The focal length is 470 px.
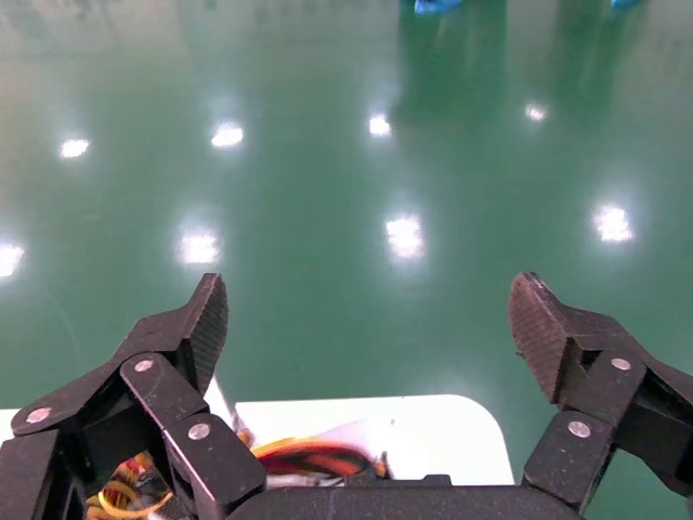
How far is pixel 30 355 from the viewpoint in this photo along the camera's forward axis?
1.250 meters

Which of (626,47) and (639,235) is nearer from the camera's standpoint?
(639,235)

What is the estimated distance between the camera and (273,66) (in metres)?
2.276

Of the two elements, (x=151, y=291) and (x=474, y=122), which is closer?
(x=151, y=291)

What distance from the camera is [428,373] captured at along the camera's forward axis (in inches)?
48.39

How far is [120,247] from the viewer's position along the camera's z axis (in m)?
1.511

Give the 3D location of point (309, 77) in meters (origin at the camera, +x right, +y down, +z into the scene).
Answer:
(-0.176, -0.855, 2.214)

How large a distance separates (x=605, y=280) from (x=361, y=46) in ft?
5.486

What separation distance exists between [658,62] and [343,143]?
5.352 feet

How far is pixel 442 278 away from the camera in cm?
143.1

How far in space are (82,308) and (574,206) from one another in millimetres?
1611

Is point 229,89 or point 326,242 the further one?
point 229,89

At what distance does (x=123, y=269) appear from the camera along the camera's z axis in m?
1.451

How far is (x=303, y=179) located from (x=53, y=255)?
0.869 metres

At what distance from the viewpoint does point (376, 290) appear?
1.402m

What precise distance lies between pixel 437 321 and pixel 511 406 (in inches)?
11.56

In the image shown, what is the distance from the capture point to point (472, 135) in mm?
1905

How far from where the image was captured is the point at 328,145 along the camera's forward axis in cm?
186.5

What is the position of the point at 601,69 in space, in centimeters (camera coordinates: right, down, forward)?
(119.9, -89.5, 224.3)

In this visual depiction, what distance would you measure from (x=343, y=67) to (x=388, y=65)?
0.214 m

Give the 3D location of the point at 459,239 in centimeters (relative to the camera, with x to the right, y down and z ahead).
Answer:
(36.5, -6.5, 153.8)
